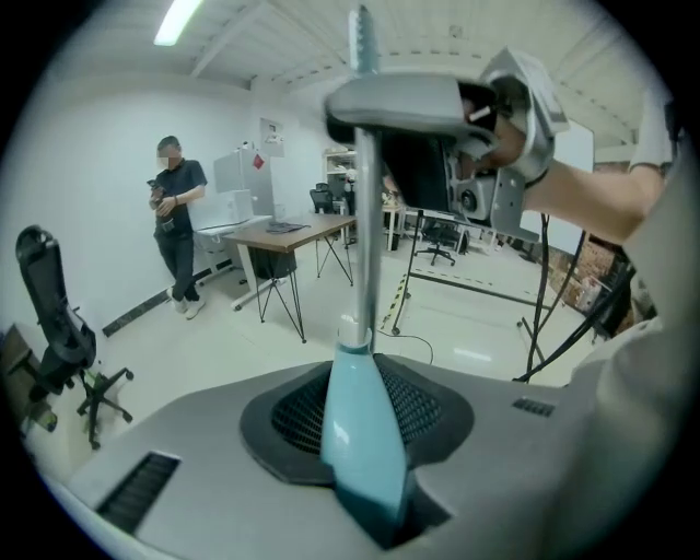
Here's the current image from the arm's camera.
In camera coordinates, the spot at pixel (x=351, y=133) has a depth of 0.097 m.
In camera coordinates, the spot at pixel (x=275, y=352) has a depth of 0.997 m.
In camera coordinates, the spot at pixel (x=305, y=225) has a depth of 1.031 m.
In camera coordinates, the spot at pixel (x=428, y=325) has a depth of 1.273 m.
In camera coordinates, the spot at pixel (x=481, y=316) has a depth of 1.342 m.
